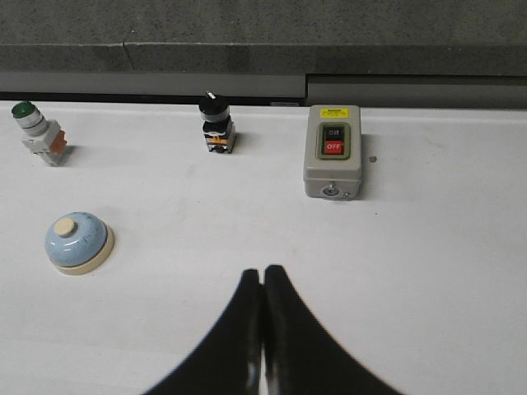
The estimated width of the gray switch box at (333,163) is 5.7 cm.
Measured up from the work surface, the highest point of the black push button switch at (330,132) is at 5.3 cm.
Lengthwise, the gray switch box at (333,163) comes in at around 10.7 cm.
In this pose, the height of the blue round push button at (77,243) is 4.2 cm.
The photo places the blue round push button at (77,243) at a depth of 39.3 cm.
